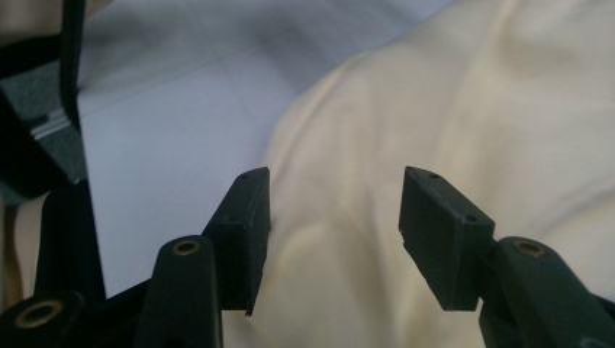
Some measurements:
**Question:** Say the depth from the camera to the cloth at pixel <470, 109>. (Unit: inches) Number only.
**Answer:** 7.1

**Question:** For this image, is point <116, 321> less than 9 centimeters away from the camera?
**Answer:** yes

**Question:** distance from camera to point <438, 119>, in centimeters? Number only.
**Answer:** 17.8

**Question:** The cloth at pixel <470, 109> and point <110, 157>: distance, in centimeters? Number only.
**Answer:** 22.6

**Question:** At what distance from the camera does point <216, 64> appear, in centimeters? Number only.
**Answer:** 23.8

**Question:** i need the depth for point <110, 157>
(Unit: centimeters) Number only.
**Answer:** 20.6

